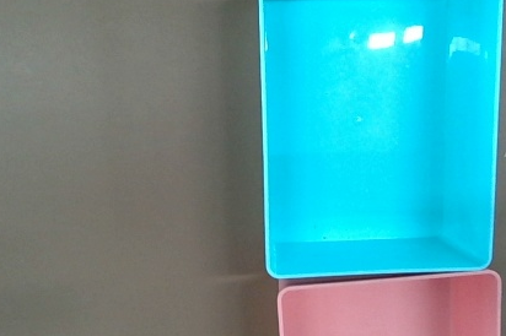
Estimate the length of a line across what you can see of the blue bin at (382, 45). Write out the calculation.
True size ~ 25.4 cm
Edges: (263, 118), (496, 114)
Size in pixels = sqrt((496 - 263)**2 + (118 - 114)**2) = 233 px
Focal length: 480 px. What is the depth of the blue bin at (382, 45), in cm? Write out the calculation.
Distance from the camera = focal length * true size / size in pixels = 480 * 25.4 / 233 = 52.3 cm
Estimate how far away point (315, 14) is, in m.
0.563
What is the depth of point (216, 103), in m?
0.573
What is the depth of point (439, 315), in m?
0.611
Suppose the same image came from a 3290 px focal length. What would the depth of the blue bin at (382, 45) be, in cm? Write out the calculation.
Distance from the camera = focal length * true size / size in pixels = 3290 * 25.4 / 233 = 358.7 cm
